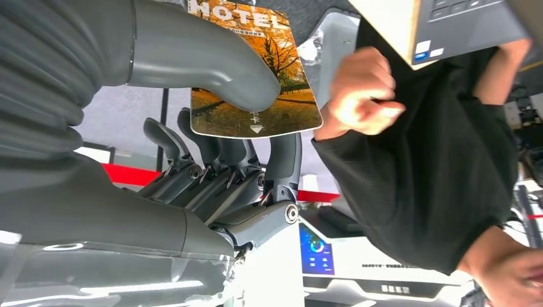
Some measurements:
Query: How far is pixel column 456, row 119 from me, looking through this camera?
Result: Around 584 millimeters.
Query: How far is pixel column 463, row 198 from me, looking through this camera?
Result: Around 544 millimeters.
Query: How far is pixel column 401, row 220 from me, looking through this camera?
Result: Around 549 millimeters.
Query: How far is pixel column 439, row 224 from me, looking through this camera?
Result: Around 537 millimeters.
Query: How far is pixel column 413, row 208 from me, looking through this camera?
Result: Around 549 millimeters.
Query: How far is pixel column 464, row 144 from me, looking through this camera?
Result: Around 572 millimeters.
